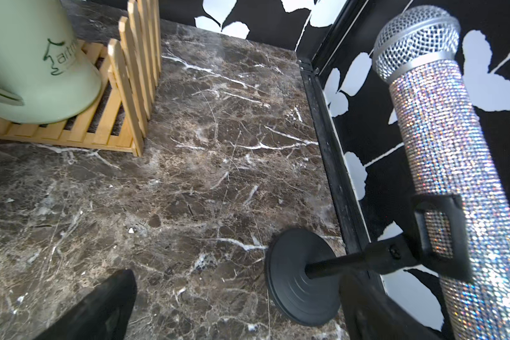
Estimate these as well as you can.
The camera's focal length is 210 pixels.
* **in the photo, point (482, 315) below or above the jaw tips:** Below.
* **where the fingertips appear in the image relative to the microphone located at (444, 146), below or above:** Below.
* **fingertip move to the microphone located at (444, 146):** Right by 131 mm, up by 35 mm and forward by 59 mm.
